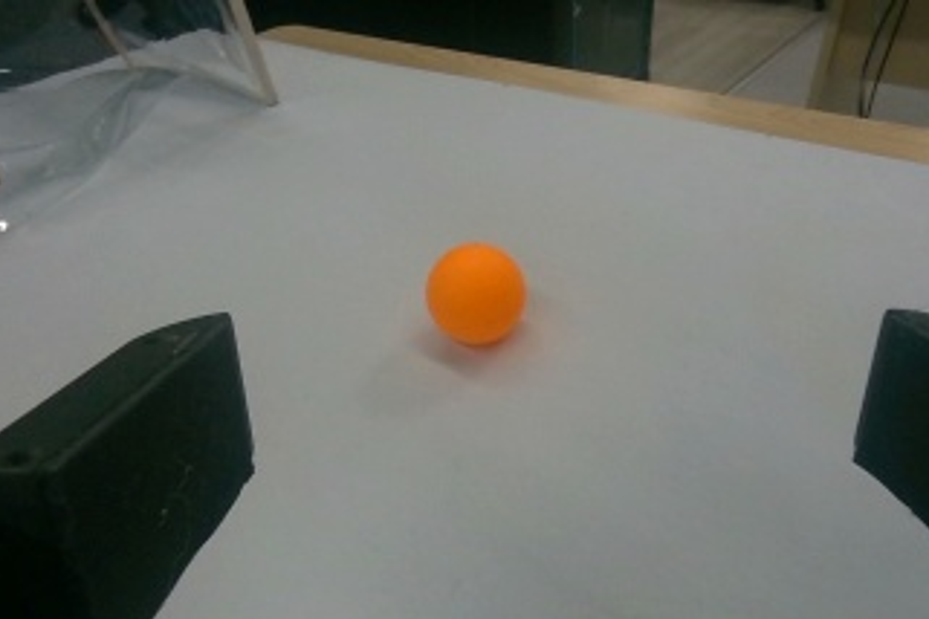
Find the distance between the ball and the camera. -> 240 mm
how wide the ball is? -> 38 mm
